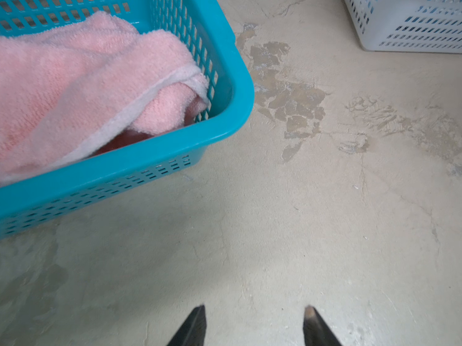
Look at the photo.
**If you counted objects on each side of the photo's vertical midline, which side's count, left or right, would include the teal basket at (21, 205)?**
Left

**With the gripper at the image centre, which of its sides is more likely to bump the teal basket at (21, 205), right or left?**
Left

